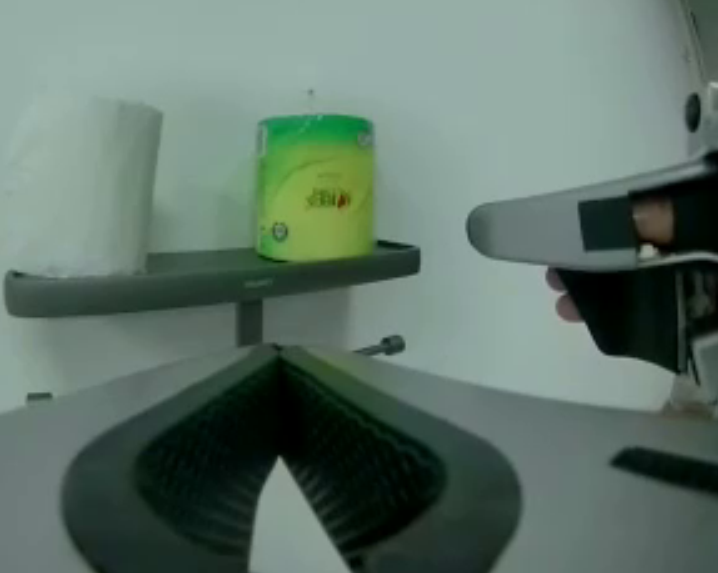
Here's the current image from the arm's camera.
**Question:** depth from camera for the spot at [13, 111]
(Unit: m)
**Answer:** The spot at [13, 111] sits about 0.179 m away.

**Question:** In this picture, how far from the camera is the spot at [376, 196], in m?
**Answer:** Estimated at 0.383 m.

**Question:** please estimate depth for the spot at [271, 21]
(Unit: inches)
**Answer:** 10.9 in or so.

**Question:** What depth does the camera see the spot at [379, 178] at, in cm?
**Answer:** Looks like 38.1 cm.

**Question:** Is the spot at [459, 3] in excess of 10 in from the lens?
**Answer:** Yep

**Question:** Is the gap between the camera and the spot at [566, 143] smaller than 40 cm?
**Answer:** Nope

